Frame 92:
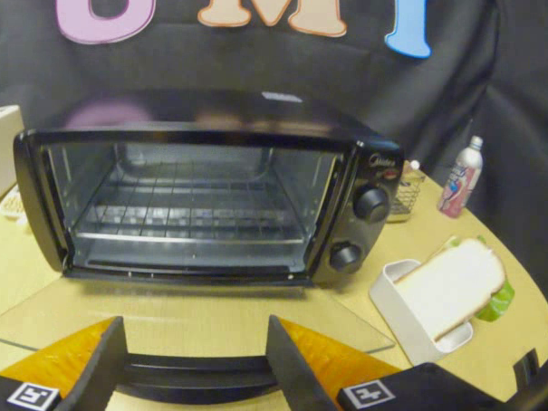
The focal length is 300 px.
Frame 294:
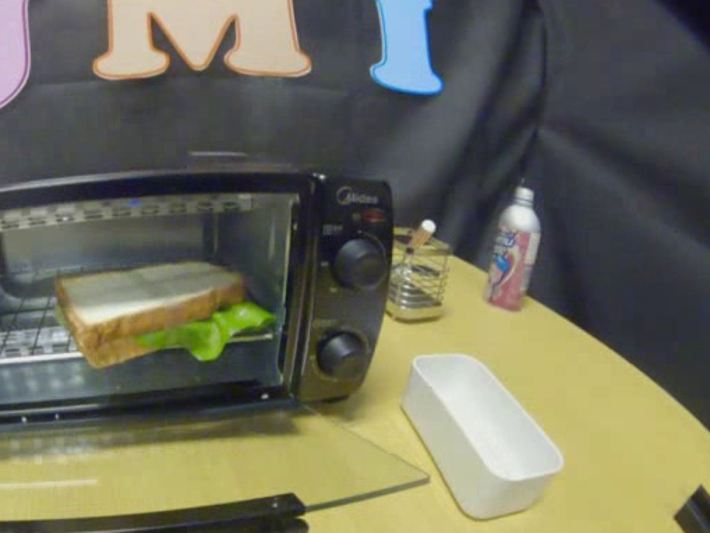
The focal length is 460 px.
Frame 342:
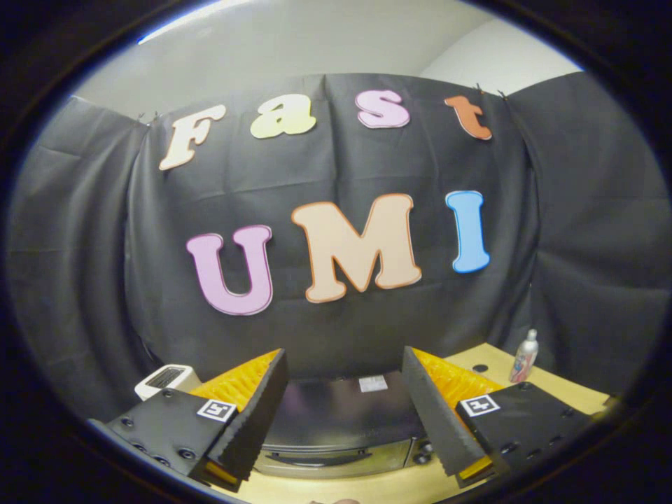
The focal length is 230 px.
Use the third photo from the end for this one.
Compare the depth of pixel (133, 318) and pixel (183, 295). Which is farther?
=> pixel (183, 295)
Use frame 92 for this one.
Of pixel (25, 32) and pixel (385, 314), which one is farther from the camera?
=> pixel (25, 32)
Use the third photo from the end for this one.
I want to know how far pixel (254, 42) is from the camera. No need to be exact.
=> approx. 57 cm
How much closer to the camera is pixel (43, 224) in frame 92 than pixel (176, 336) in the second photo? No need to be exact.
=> 7 cm
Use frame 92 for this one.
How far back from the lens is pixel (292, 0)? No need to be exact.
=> approx. 52 cm
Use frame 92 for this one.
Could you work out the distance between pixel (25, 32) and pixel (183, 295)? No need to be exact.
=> approx. 77 cm
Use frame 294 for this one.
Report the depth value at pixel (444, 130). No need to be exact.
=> approx. 91 cm
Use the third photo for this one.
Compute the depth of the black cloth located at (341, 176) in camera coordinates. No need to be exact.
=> approx. 64 cm
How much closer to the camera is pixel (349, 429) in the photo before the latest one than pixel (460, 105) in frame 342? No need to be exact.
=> 37 cm
